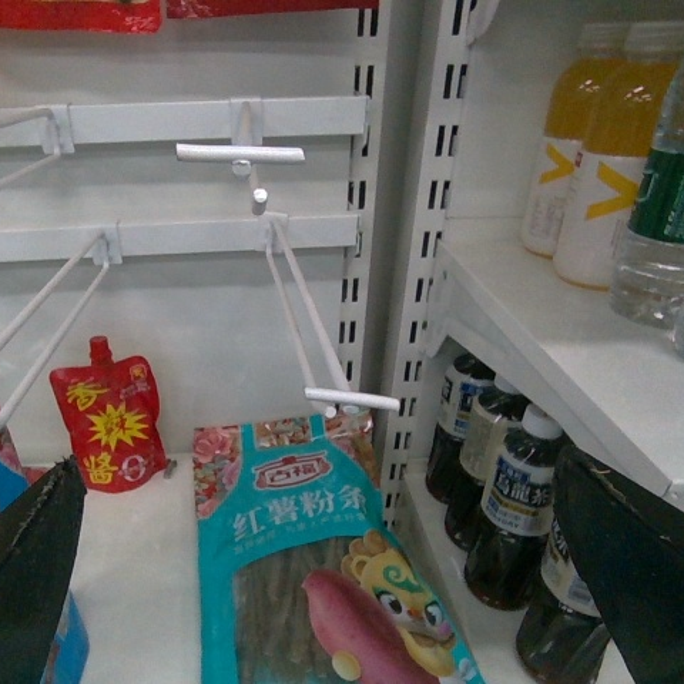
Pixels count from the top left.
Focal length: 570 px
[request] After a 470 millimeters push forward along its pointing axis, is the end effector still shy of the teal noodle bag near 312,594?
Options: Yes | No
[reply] No
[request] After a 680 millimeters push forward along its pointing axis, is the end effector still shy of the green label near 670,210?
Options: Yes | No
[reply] No
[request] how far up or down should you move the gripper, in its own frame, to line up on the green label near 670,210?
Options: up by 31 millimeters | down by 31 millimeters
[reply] down by 31 millimeters
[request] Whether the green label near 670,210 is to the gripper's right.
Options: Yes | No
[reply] Yes
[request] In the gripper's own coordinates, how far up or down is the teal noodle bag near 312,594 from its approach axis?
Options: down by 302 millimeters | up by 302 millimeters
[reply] down by 302 millimeters
